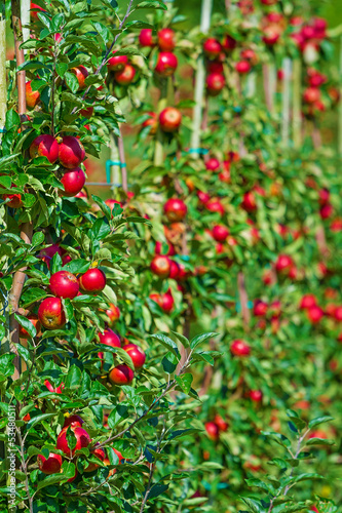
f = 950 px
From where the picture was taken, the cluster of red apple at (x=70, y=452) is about 6.6 ft away.
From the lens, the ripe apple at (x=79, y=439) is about 6.7 ft away.
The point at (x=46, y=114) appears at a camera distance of 6.8 ft.
